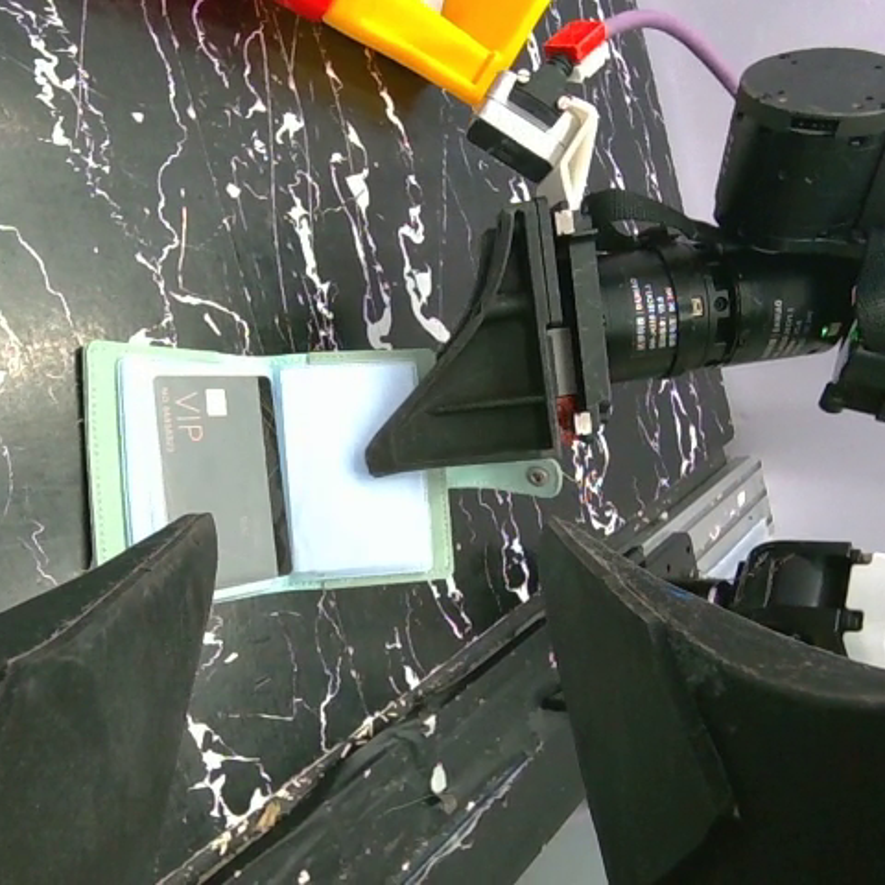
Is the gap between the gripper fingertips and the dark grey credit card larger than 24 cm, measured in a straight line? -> no
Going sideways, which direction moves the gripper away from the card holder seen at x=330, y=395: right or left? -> right
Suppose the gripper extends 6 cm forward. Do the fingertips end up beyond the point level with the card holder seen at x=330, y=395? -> no
